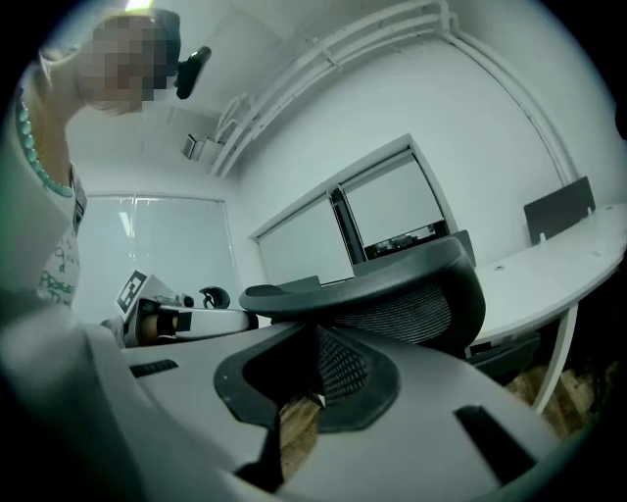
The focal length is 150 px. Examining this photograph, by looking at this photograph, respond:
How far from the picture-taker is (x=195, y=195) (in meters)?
1.57

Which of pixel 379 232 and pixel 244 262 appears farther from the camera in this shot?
pixel 244 262

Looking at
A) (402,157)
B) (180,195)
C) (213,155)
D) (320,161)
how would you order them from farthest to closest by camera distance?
(213,155) → (180,195) → (320,161) → (402,157)

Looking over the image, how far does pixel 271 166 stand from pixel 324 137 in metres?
0.74

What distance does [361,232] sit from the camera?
1.25 metres

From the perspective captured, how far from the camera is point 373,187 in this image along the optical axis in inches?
45.33

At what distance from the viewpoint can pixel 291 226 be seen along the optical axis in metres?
1.67

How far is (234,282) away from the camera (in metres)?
1.71

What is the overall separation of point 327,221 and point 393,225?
1.927ft

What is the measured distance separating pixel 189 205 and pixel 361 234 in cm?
203.2

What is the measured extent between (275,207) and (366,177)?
39.13 inches

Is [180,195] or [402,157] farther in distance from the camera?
[180,195]

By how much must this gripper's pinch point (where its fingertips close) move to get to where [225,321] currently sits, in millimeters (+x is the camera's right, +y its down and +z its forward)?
(-75, 15, 13)

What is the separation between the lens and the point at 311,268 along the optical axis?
1554mm

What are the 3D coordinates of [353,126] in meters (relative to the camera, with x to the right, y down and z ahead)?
(0.334, -1.012, 1.014)

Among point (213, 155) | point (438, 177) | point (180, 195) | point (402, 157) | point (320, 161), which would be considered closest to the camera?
point (438, 177)

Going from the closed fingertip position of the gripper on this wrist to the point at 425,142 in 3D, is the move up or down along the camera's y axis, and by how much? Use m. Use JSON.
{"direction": "up", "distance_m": 0.763}

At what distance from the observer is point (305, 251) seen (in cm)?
158.1

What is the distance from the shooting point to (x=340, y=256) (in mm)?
1343

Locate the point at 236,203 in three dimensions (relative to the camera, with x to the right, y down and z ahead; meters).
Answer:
(-1.132, -0.669, 2.017)

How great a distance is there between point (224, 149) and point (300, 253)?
1609mm

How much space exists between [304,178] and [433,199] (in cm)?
111.7

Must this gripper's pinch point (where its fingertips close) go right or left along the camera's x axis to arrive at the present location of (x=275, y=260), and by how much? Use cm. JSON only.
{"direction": "left", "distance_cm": 47.1}

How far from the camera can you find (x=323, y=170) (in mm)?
1217

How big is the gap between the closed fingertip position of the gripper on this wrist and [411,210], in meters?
1.22

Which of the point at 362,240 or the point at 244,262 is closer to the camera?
the point at 362,240

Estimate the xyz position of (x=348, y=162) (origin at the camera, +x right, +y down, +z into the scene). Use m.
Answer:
(0.282, -0.691, 1.079)
